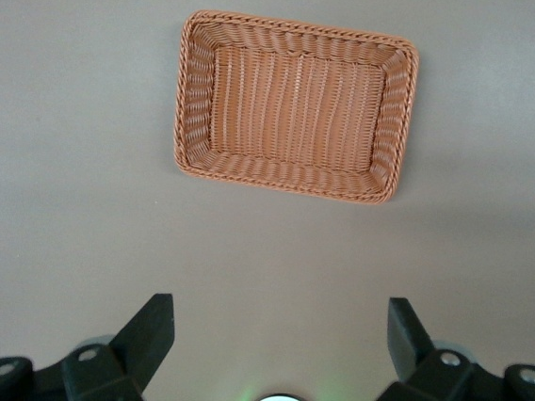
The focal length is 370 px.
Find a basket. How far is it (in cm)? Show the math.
Pixel: (294, 106)
Endpoints: (177, 90), (408, 123)
Span in the image = sqrt((408 - 177)^2 + (123 - 90)^2) = 233 px
Actual span: about 34.4 cm
Depth = focal length * actual span / span in the image = 370 * 34.4 / 233 = 54.6 cm
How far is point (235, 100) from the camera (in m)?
0.595
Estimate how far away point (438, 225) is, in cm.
61.9
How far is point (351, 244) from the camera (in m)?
0.634
